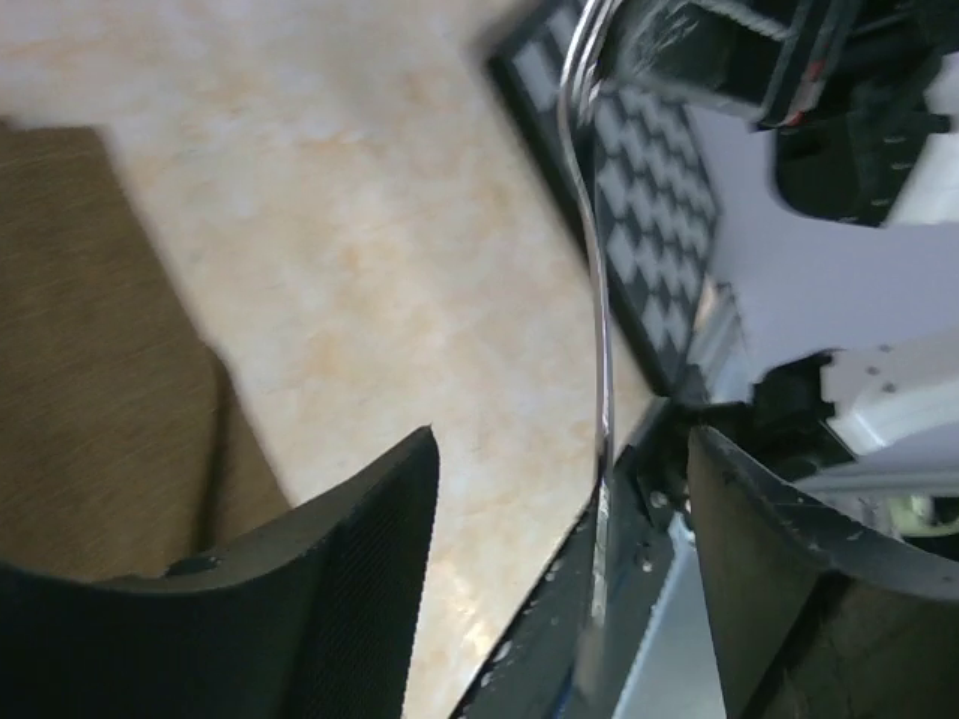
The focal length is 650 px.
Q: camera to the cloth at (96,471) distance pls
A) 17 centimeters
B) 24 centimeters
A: A)
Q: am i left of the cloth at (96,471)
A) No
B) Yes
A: A)
